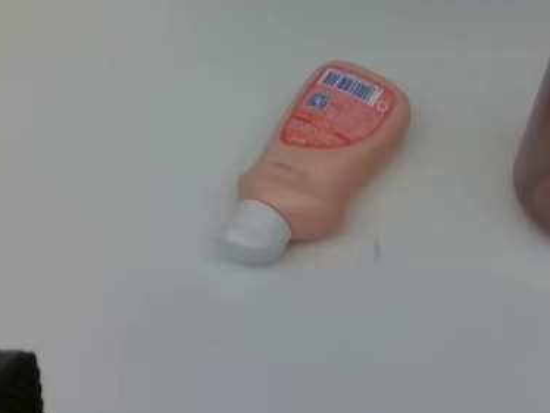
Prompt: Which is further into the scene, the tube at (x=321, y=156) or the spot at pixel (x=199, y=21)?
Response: The spot at pixel (x=199, y=21).

